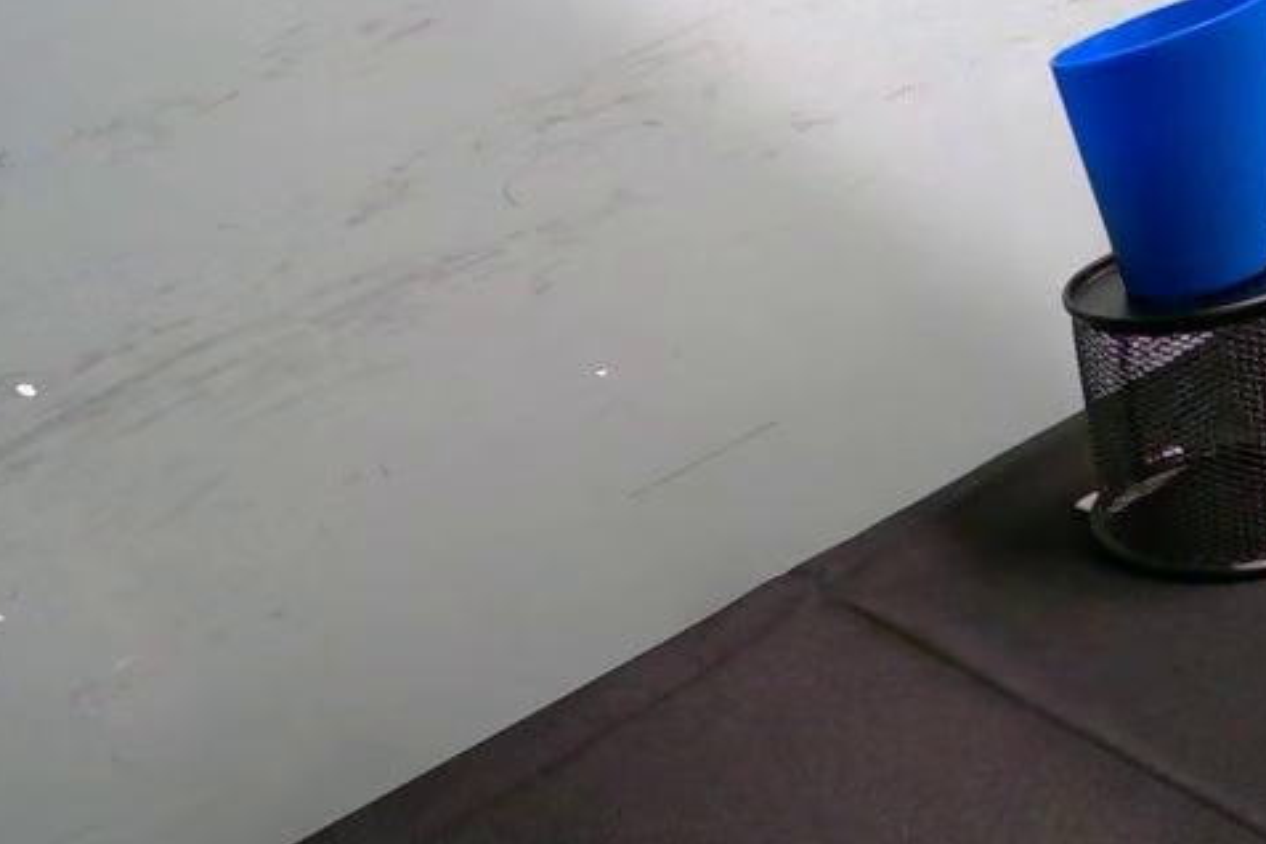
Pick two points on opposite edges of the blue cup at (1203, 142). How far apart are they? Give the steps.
Actual span ≈ 9.4 cm
Opposite edges: (1159, 9), (1249, 278)
Apparent span = √((1249 − 1159)² + (278 − 9)²) = 284 px
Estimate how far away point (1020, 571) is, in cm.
40.2
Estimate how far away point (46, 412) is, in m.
0.60
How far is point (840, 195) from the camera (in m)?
0.71
